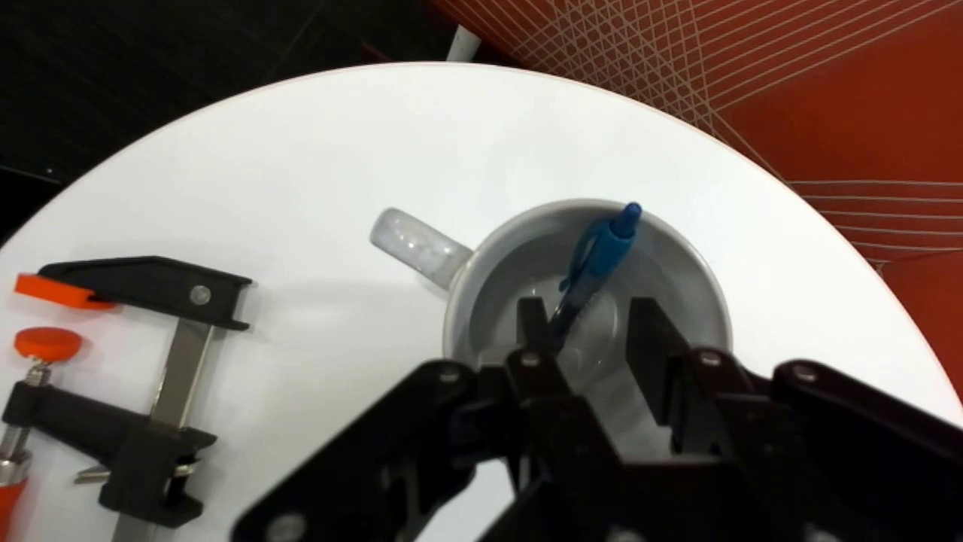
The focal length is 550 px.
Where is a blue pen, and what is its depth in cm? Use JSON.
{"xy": [610, 234], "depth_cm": 16.0}
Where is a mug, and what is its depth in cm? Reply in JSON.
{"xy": [496, 273], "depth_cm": 18.3}
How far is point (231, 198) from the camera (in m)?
0.288
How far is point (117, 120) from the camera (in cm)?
102.2
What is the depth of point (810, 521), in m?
0.072
